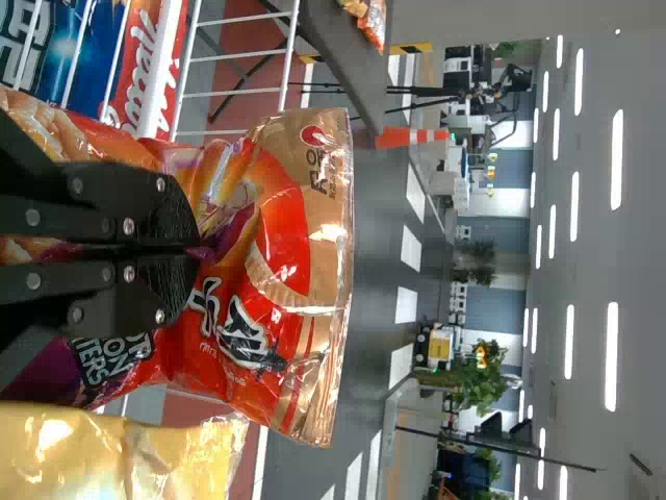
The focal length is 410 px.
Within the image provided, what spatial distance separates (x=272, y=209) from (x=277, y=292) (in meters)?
0.036

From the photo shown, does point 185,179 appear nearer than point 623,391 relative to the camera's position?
Yes

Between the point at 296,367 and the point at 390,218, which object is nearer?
the point at 296,367

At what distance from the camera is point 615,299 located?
4.371 m

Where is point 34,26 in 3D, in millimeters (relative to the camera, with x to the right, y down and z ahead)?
(-179, -131, 241)

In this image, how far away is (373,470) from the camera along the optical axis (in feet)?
15.798

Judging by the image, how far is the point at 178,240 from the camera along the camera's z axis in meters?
0.160

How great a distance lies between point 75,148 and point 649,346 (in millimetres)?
4609

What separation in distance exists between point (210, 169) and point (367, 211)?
385.5 cm

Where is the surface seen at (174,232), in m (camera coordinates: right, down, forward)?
(-0.063, -0.006, 0.158)

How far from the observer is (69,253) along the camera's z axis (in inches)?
5.32

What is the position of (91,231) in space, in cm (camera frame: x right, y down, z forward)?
(-7.0, -0.5, 11.6)

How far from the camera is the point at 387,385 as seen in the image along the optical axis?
17.133 ft

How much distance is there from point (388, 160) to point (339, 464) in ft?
10.227

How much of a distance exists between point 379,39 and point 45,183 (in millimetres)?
1362

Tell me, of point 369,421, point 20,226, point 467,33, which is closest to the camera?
point 20,226

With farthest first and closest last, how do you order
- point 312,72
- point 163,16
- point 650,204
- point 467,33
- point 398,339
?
point 398,339
point 650,204
point 312,72
point 467,33
point 163,16

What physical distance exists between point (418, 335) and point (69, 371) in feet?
22.400

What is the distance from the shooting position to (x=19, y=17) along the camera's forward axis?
0.785 ft

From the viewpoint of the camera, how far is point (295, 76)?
2.445 m

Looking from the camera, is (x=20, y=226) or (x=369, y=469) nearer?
(x=20, y=226)

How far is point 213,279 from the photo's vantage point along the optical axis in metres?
0.175

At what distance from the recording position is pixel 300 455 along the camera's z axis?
2.923 m
